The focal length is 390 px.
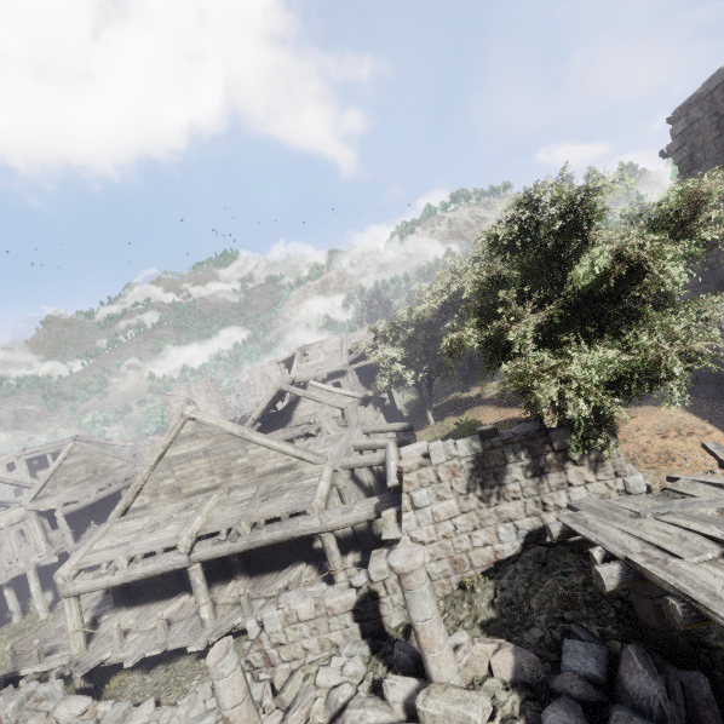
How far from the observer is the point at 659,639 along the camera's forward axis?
18.7 feet

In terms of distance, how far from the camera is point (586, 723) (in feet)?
16.3

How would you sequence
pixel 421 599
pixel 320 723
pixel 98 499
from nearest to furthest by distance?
pixel 421 599 → pixel 320 723 → pixel 98 499

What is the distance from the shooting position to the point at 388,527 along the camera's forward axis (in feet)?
29.9

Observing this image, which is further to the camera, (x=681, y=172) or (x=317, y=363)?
(x=317, y=363)

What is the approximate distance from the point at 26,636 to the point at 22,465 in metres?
31.3

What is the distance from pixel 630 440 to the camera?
11.4 m

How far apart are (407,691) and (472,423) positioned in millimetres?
12722

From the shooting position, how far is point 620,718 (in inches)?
187

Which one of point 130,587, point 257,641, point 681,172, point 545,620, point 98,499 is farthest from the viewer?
point 98,499

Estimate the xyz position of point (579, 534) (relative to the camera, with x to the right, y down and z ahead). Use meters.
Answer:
(3.35, 2.67, 5.88)

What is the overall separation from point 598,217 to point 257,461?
1217cm

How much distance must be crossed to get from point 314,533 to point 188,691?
5276 millimetres

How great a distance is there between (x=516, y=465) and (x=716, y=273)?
10.9m

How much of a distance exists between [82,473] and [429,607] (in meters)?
31.1

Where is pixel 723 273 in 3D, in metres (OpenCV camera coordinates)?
(11.84, -2.89, 12.58)

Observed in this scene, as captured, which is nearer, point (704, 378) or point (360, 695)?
point (360, 695)

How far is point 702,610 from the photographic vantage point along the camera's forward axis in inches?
138

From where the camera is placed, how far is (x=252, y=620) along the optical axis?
9454 mm

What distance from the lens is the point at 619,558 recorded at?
482 centimetres

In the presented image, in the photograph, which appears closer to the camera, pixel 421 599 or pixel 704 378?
pixel 421 599

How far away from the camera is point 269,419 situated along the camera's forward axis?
996 inches

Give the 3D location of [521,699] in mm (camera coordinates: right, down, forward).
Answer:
(2340, 4959, 5587)
